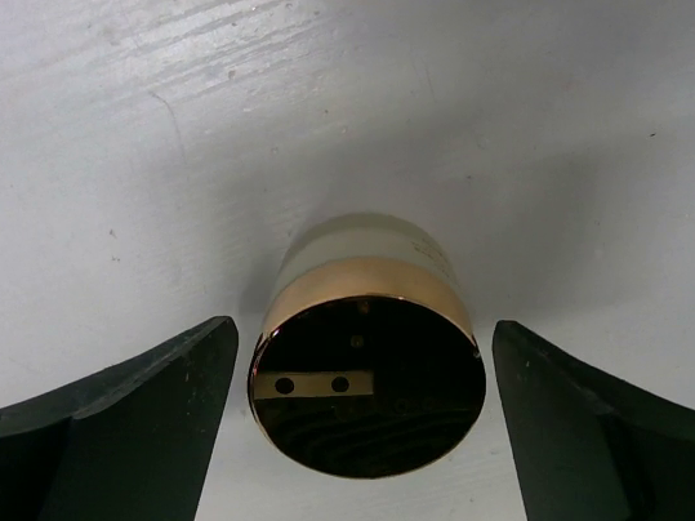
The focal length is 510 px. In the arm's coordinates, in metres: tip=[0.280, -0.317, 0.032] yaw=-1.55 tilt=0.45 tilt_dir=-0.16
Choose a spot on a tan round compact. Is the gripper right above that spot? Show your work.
Tan round compact: at (366, 379)
Going straight down, the gripper lands at: (363, 328)
Error right in the image ≈ -0.001 m
Error up in the image ≈ 0.006 m, after correcting for the viewing angle (in raw pixels, the point is below the landing spot)
Image right, in the arm's axes = (cos(yaw), sin(yaw)) = (cos(-1.55), sin(-1.55)) = (0.021, -1.000)
Image up, in the arm's axes = (-sin(yaw), cos(yaw)) = (1.000, 0.021)
Move = error right × image right + error up × image up = -0.001 × (0.021, -1.000) + 0.006 × (1.000, 0.021) = (0.006, 0.001) m
Goal = tip + move = (0.280, -0.317) + (0.006, 0.001) = (0.286, -0.316) m
Length of the move = √(0.006² + 0.001²) = 0.006 m
Lined up (within 0.02 m)? 0.006 < 0.02, so yes
